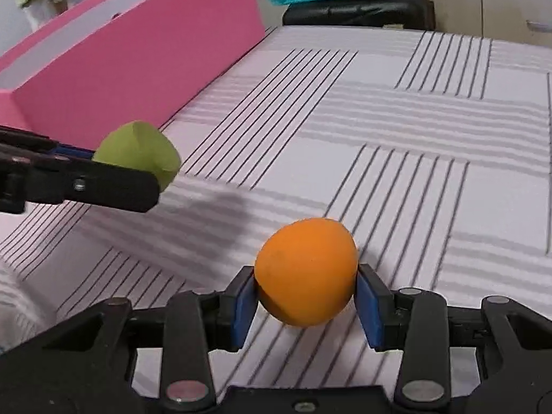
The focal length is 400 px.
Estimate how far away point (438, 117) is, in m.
0.278
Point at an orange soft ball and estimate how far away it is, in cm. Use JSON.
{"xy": [306, 267], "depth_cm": 13.1}
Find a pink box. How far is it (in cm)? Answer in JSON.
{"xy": [121, 56], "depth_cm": 29.1}
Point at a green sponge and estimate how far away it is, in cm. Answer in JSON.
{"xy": [136, 146], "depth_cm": 17.8}
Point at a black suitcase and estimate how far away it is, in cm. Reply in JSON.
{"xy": [402, 3], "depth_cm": 82.8}
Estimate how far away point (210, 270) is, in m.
0.218
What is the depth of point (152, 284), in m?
0.218
